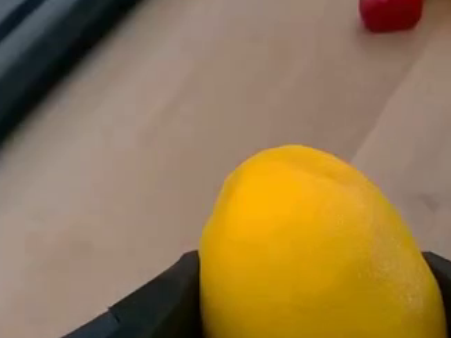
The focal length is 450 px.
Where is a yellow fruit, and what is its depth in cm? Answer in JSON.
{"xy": [321, 306], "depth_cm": 7.7}
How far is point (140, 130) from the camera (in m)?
0.232
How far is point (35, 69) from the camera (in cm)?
23.5
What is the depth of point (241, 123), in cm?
22.9
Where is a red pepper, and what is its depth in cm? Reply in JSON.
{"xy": [389, 6], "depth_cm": 23.2}
